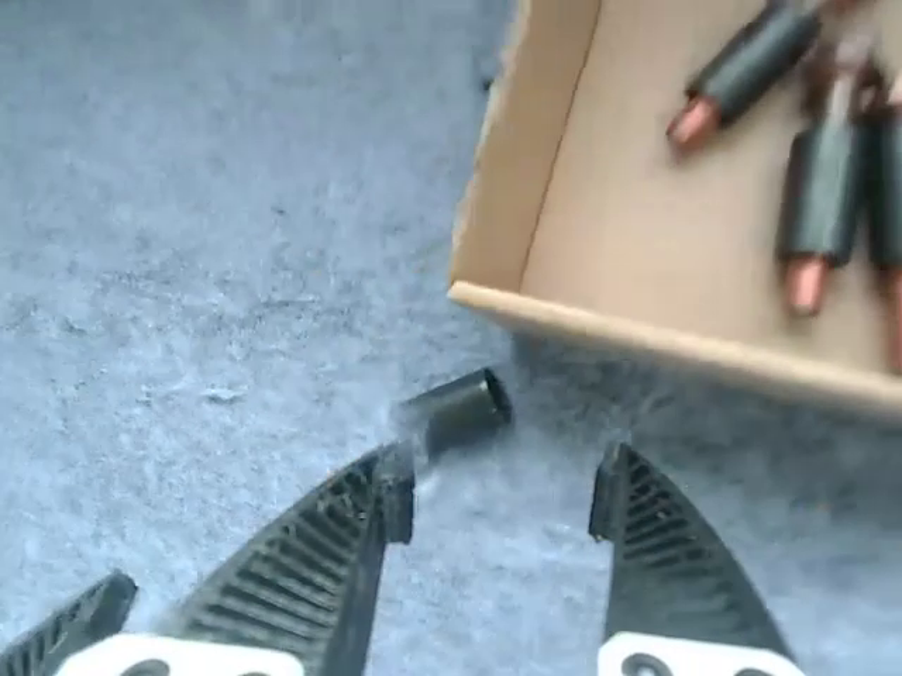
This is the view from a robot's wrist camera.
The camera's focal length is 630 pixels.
Looking at a transparency of this image from the side where it reads correctly, is the cardboard box at pixel (589,240) to the left or right? right
In a top-bottom mirrored copy of this photo, which side shows the cardboard box at pixel (589,240), right or left? right
